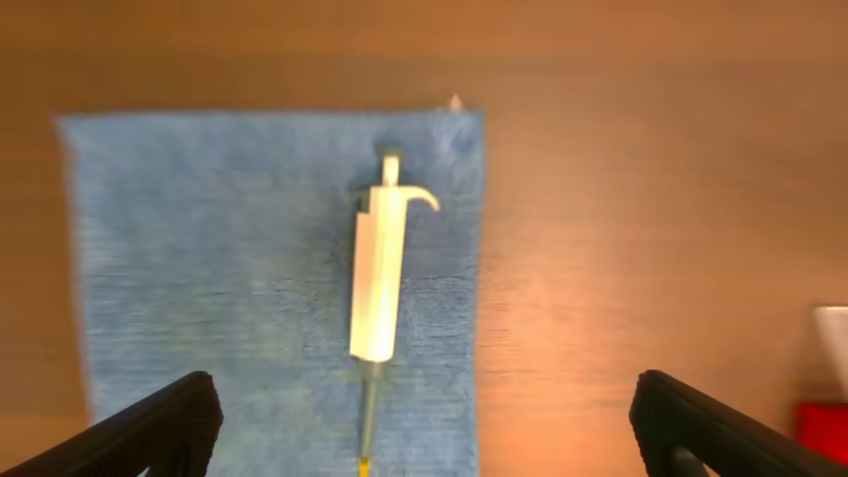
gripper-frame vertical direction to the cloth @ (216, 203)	down
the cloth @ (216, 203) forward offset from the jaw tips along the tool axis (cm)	21.5
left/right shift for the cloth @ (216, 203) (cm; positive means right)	-16.1
